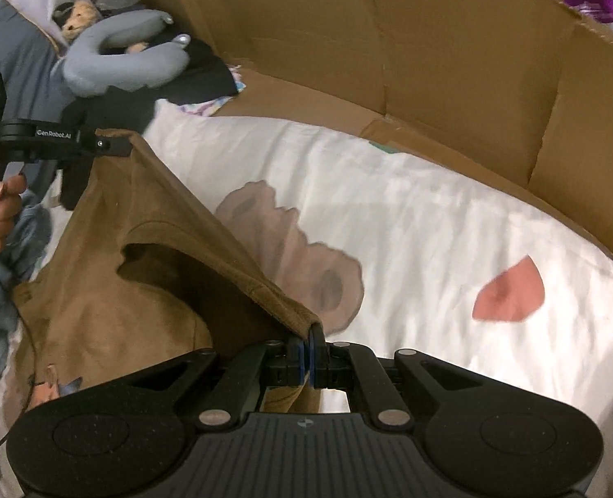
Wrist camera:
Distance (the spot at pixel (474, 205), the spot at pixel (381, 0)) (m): 0.237
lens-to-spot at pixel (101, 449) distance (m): 0.038
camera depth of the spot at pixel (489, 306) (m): 0.222
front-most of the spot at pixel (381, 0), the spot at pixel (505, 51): spot at pixel (505, 51)
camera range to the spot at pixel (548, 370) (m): 0.179
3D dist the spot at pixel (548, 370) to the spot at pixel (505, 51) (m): 0.274
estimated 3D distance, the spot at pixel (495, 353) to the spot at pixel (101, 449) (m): 0.256
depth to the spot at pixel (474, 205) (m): 0.269
